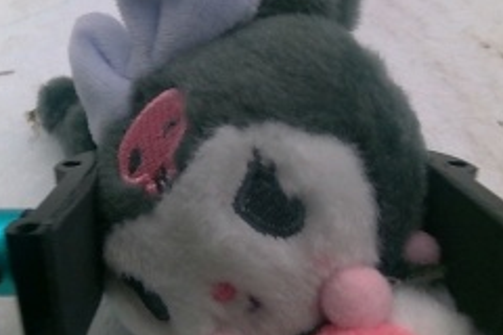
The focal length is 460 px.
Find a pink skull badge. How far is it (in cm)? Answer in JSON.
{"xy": [151, 139], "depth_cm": 7.9}
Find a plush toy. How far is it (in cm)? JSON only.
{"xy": [267, 229], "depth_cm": 7.3}
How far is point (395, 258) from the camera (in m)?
0.08
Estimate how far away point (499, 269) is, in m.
0.07
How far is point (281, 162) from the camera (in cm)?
7.2
